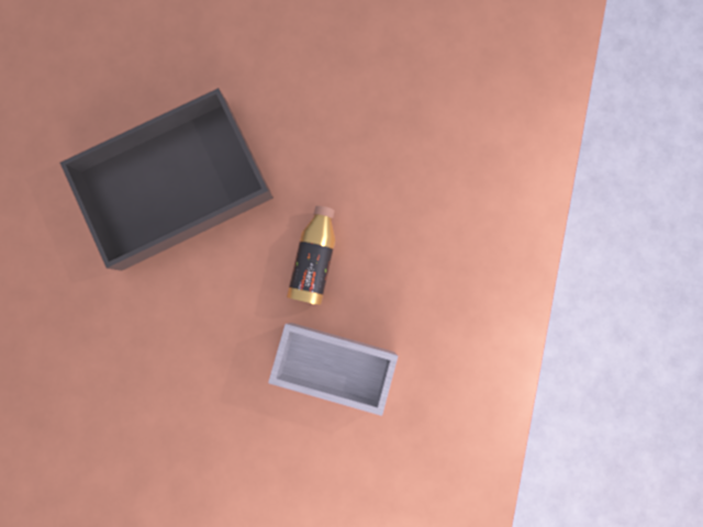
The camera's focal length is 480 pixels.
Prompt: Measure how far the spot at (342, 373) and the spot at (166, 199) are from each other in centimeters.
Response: 38.7

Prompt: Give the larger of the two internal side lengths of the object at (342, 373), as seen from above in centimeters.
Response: 14.9

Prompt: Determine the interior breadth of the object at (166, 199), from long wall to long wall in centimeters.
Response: 16.4

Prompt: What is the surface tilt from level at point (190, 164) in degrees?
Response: 0

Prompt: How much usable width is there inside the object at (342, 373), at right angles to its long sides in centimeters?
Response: 6.9

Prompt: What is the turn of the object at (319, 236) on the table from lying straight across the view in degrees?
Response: 78

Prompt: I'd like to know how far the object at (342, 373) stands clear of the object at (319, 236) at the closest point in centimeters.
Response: 3.7

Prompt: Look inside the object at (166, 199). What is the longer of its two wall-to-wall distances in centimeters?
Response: 24.9

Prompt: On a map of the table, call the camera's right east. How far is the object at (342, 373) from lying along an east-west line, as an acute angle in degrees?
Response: 16

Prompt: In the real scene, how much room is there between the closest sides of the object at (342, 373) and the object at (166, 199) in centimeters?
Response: 18.9

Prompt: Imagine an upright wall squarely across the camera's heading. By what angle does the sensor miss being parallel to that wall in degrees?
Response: 85

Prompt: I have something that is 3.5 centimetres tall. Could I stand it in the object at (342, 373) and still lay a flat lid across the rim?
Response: yes

